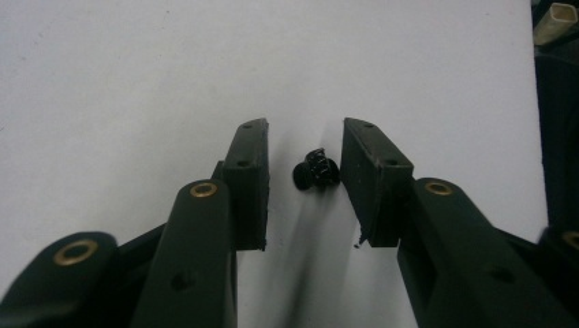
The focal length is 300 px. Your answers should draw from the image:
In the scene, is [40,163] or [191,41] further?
[191,41]

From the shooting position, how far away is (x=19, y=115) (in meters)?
0.114

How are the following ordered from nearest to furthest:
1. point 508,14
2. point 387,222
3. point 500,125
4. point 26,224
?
1. point 387,222
2. point 26,224
3. point 500,125
4. point 508,14

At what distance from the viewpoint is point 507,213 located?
0.107 m

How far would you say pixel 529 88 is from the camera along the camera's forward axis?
5.02 inches

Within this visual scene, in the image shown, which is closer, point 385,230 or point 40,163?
point 385,230

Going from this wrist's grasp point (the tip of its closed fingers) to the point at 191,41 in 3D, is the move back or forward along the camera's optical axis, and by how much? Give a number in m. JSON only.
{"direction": "forward", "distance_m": 0.021}

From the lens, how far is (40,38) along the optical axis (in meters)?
0.127

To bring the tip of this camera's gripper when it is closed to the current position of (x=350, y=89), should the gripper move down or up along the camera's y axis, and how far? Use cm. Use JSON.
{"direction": "up", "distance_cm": 2.7}

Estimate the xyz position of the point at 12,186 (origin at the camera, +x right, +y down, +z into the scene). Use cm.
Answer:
(-9.7, 0.8, 10.4)

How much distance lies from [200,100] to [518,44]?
14.6 centimetres

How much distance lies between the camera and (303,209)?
105 mm

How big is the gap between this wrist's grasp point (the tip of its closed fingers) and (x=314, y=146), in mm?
8

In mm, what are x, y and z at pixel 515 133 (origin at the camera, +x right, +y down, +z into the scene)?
(92, -13, 119)

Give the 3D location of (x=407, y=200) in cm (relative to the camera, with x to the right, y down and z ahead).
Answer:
(3.0, 0.9, 7.6)

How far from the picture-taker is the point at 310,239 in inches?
3.98

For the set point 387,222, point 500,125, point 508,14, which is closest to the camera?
point 387,222

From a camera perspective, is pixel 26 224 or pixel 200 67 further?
pixel 200 67

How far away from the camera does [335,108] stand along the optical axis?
12.0 centimetres

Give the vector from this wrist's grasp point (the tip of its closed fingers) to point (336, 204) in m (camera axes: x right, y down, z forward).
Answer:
(0.012, 0.019, -0.002)

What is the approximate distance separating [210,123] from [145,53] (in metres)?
0.045

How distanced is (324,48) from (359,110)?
3.3 cm

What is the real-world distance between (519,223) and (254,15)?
0.449ft

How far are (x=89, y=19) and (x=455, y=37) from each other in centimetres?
16.7

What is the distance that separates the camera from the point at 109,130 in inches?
4.43

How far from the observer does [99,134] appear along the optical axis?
0.367 feet
